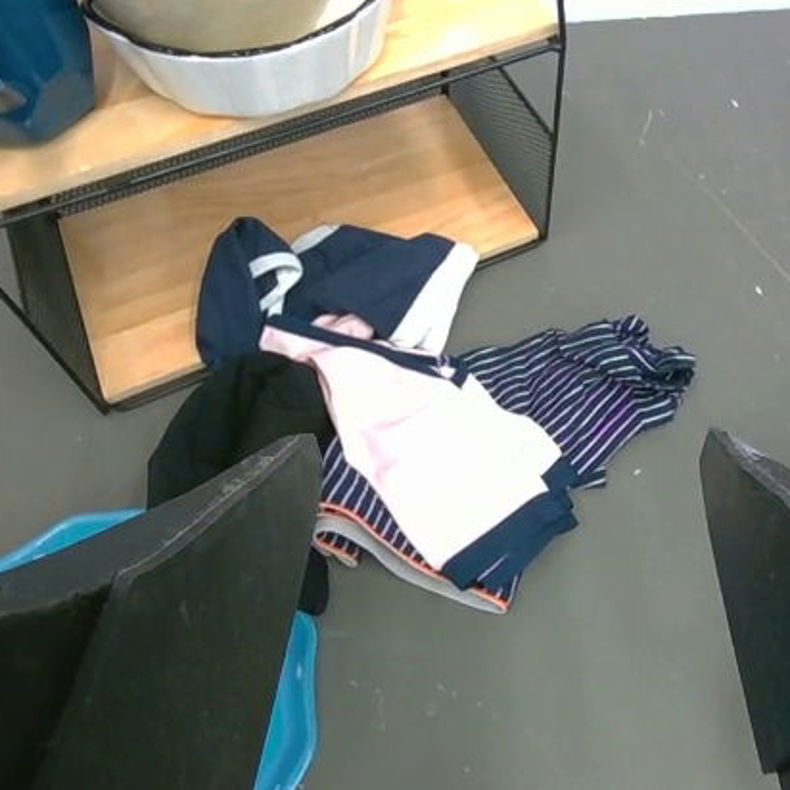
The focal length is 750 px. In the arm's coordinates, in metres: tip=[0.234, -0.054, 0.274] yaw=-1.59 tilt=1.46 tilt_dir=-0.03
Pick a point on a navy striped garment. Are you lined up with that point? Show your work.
Navy striped garment: pixel (593, 384)
Going straight down, the gripper lands at: (496, 692)
Gap right in the image ≈ 0.054 m
Gap up in the image ≈ 0.162 m
Image right, in the arm's axes = (cos(yaw), sin(yaw)) = (cos(-1.59), sin(-1.59)) = (-0.019, -1.000)
Image up, in the arm's axes = (-sin(yaw), cos(yaw)) = (1.000, -0.019)
Move = gap right × image right + gap up × image up = 0.054 × (-0.019, -1.000) + 0.162 × (1.000, -0.019) = (0.161, -0.057) m
New position = tip + move = (0.234, -0.054) + (0.161, -0.057) = (0.395, -0.111) m
Length of the move = √(0.161² + (-0.057)²) = 0.171 m
Lined up (within 0.02 m)? 0.171 ≥ 0.02, so no
